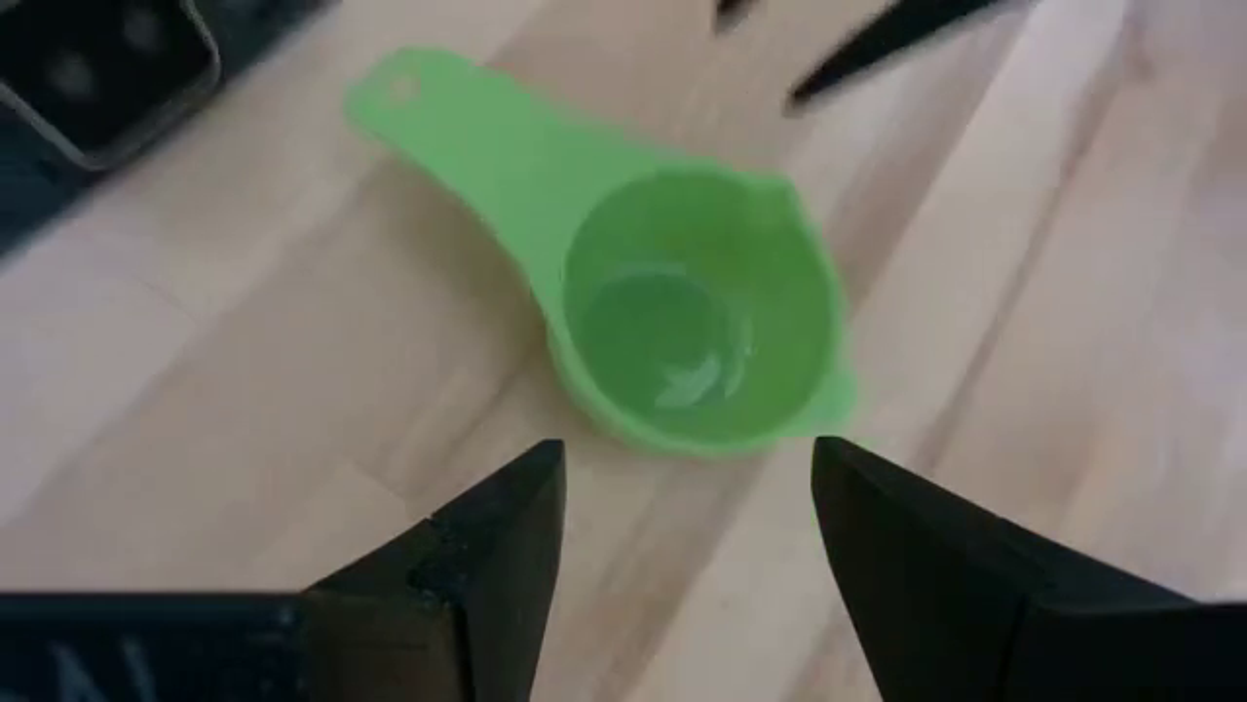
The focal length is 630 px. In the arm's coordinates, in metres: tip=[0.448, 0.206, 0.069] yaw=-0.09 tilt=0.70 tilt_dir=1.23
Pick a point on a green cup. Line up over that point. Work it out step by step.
Green cup: at (665, 246)
Spot straight below the gripper: (615, 497)
Error right in the picture ≈ 0.011 m
Error up in the picture ≈ 0.069 m
Picture right, in the arm's axes = (cos(yaw), sin(yaw)) = (cos(-0.09), sin(-0.09)) = (0.996, -0.090)
Picture up, in the arm's axes = (-sin(yaw), cos(yaw)) = (0.090, 0.996)
Move = error right · picture right + error up · picture up = 0.011 · (0.996, -0.090) + 0.069 · (0.090, 0.996) = (0.017, 0.068) m
New position = tip + move = (0.448, 0.206) + (0.017, 0.068) = (0.465, 0.274) m
Length of the move = √(0.017² + 0.068²) = 0.070 m
Lined up before moving (within 0.02 m)? 0.070 ≥ 0.02, so no
